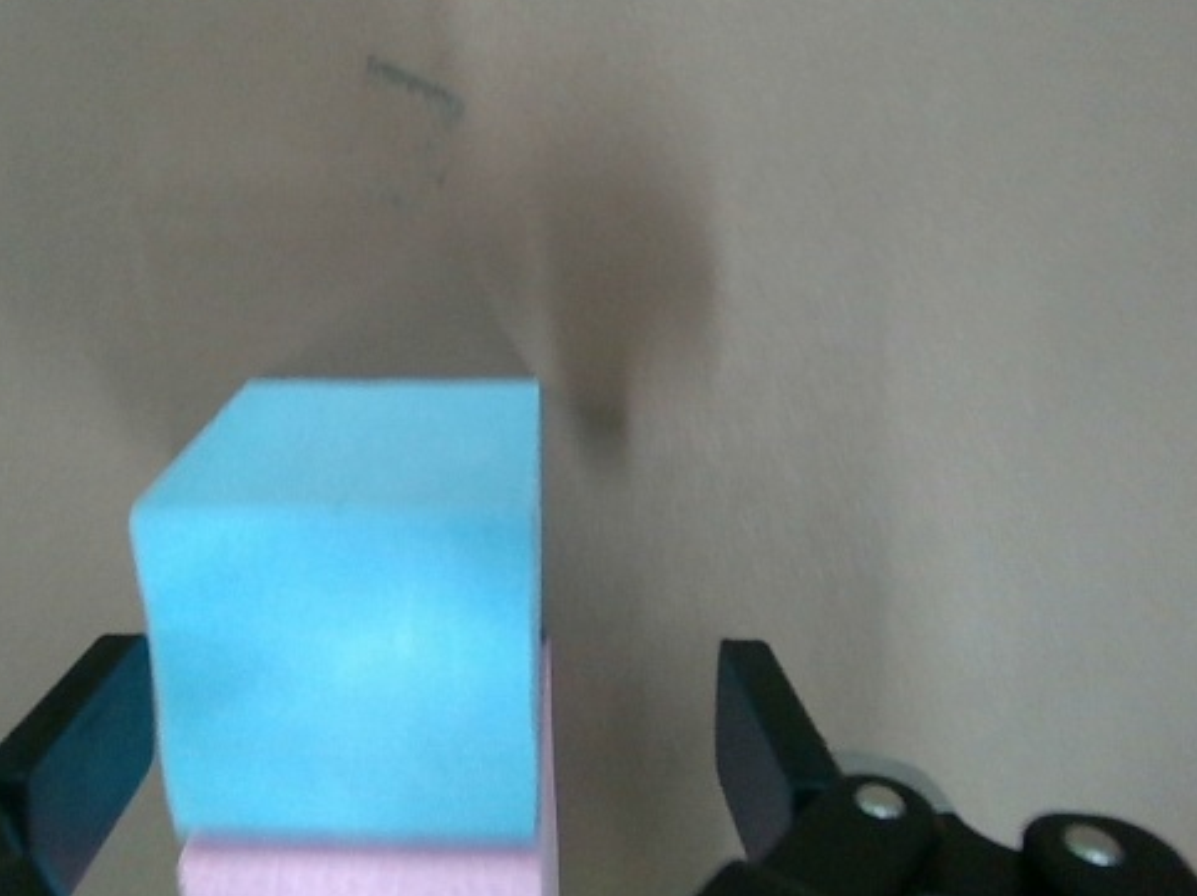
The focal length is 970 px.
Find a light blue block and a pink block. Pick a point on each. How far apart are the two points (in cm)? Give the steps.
Light blue block: pixel (341, 542), depth ≈ 13.9 cm
Pink block: pixel (224, 877), depth ≈ 15.3 cm
Offset across the image ≈ 6.1 cm
Depth offset = 15.3 − 13.9 = 1.4 cm
Distance = √(offset across the image² + depth offset²) = √(6.1² + 1.4²) = 6.3 cm
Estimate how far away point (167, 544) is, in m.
0.140
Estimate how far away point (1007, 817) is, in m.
0.215
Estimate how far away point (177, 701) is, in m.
0.146
